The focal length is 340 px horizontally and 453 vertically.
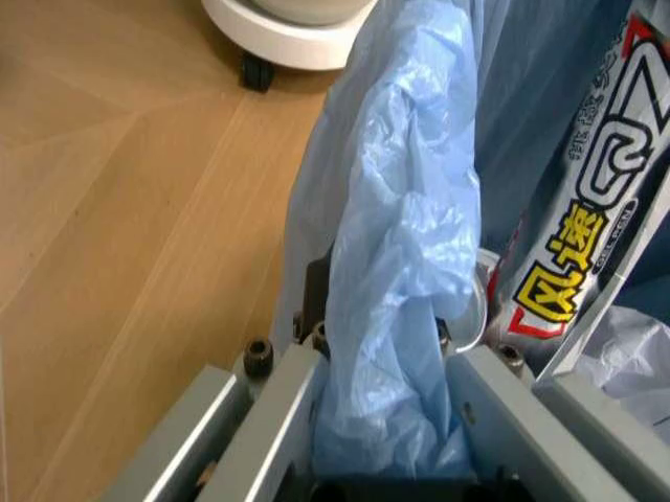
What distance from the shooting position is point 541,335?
0.134 m

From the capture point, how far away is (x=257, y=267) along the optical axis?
48.4 centimetres

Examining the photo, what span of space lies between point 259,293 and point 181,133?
0.826 feet

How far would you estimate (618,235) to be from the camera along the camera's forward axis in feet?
0.384

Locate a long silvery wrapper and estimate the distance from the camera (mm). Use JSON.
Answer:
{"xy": [601, 168], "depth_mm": 116}

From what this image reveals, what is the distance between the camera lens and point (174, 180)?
0.517 m

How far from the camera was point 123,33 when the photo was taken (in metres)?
0.622

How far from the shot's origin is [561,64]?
0.149 meters

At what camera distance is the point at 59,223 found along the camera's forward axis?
0.468 metres

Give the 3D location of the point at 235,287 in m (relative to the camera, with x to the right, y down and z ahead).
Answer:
(-0.134, 0.036, 0.469)

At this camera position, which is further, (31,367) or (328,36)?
(328,36)

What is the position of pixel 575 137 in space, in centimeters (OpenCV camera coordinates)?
(8.8, -3.1, 12.2)

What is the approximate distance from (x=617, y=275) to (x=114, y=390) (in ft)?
1.575

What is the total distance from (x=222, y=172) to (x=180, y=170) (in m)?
0.063

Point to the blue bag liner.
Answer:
(403, 260)

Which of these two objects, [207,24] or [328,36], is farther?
[207,24]

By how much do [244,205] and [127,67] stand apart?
30.5 cm

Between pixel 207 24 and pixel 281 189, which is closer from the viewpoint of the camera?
pixel 281 189

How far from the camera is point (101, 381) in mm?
409
